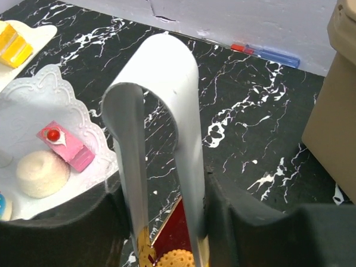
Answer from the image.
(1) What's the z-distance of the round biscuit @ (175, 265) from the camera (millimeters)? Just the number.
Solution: 239
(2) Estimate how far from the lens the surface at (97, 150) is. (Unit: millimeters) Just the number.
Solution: 324
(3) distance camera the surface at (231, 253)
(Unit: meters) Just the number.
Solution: 0.062
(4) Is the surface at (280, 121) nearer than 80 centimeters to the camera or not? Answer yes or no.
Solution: yes
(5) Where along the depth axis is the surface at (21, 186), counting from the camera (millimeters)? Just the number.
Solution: 297
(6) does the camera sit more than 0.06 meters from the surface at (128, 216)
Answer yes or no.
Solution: yes
